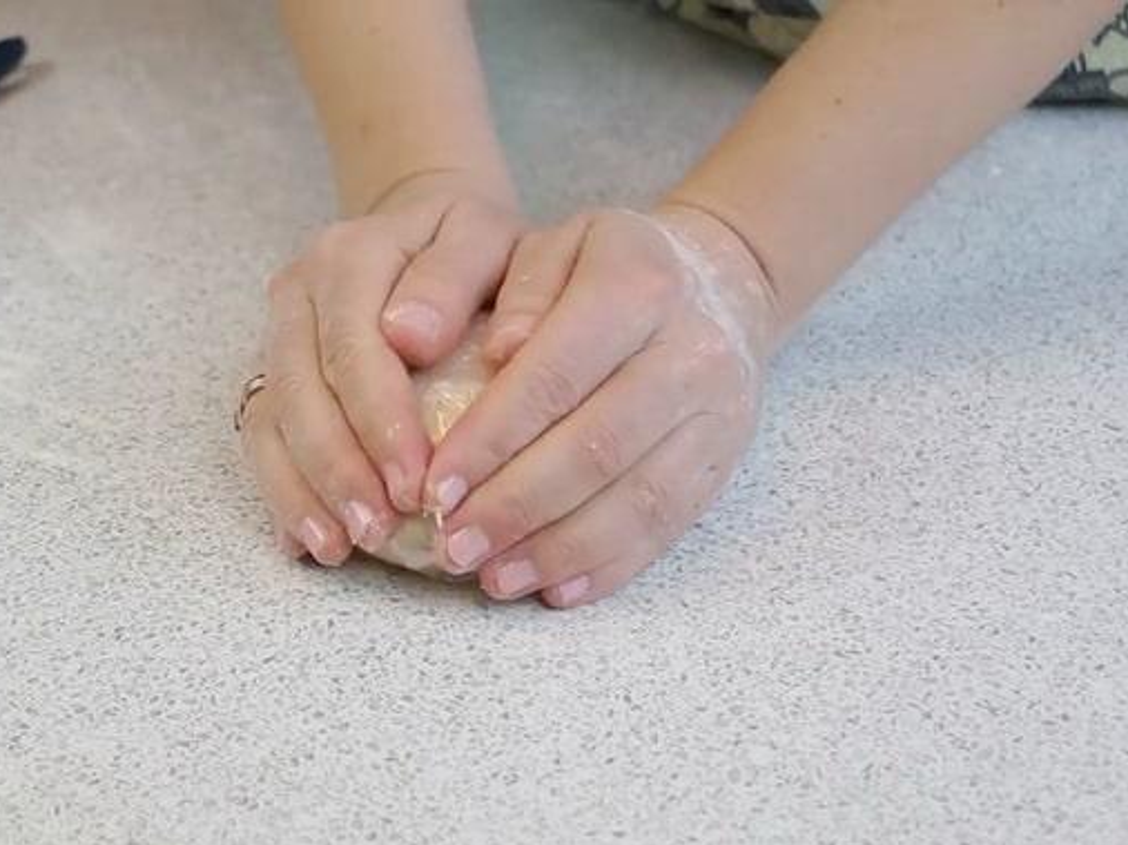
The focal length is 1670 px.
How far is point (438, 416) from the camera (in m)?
0.494
